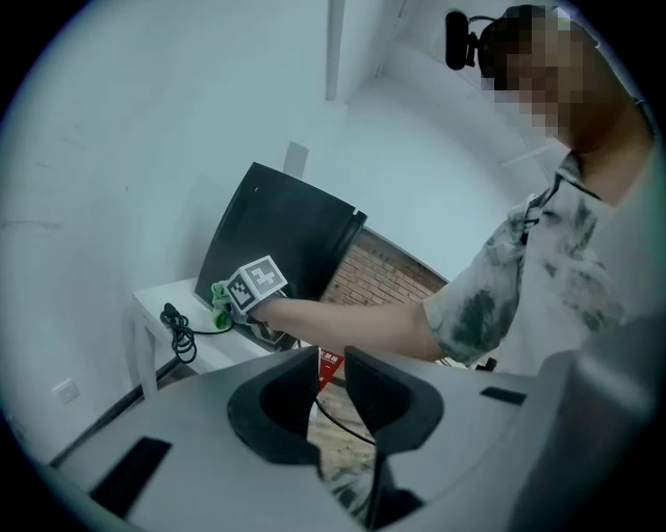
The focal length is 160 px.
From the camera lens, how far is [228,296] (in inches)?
12.50

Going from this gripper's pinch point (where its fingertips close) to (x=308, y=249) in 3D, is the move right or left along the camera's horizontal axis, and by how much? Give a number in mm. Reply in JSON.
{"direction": "left", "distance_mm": 74}

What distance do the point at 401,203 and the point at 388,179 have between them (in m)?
0.215

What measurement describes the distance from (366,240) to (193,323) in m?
1.220

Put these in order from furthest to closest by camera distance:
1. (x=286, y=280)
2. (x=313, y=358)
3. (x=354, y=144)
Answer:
(x=354, y=144), (x=286, y=280), (x=313, y=358)

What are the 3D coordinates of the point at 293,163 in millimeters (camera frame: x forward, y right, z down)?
(965, -277, -739)

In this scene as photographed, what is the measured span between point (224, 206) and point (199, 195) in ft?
0.574

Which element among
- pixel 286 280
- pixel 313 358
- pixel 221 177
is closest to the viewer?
pixel 313 358

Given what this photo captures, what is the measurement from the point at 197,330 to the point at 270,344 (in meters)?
0.216

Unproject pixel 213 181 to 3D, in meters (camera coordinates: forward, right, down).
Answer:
(0.509, -0.496, -0.363)

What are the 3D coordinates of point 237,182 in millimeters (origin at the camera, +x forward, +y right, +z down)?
(655, -477, -432)

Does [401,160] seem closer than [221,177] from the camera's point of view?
No

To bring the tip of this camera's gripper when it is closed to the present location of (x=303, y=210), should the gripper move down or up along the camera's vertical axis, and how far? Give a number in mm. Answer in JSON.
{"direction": "up", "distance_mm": 209}

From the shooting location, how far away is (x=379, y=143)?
1056 millimetres

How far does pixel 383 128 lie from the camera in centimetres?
104.1

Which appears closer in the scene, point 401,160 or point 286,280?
point 286,280

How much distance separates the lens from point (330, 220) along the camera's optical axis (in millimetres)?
401

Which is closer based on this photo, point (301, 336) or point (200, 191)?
point (301, 336)

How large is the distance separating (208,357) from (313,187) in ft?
1.693

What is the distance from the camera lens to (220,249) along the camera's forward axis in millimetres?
413

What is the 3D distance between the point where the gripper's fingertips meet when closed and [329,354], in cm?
125.0

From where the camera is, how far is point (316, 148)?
1.030 m

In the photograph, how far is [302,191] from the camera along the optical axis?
39.7 cm

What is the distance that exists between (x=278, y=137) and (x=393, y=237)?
1047 millimetres

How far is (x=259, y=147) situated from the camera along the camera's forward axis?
643 millimetres

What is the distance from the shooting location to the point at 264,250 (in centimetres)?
41.1

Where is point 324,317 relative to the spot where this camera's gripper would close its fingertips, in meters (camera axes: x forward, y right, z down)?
(0.143, -0.023, 0.028)
